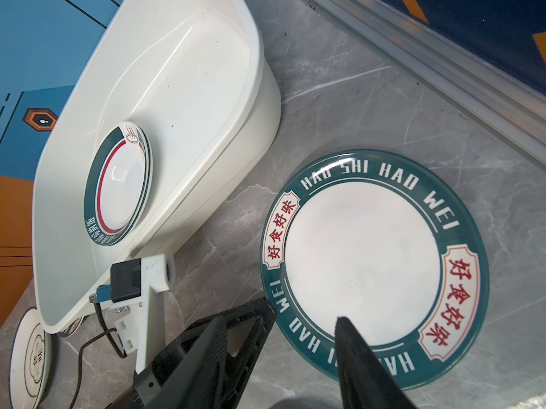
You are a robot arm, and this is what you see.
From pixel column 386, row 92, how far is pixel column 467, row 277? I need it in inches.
Roughly 6.3 inches in a straight line.
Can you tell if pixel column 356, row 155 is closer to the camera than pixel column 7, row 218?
Yes.
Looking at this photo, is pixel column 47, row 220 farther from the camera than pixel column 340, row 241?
Yes.
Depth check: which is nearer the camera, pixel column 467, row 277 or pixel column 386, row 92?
Pixel column 467, row 277, I think.
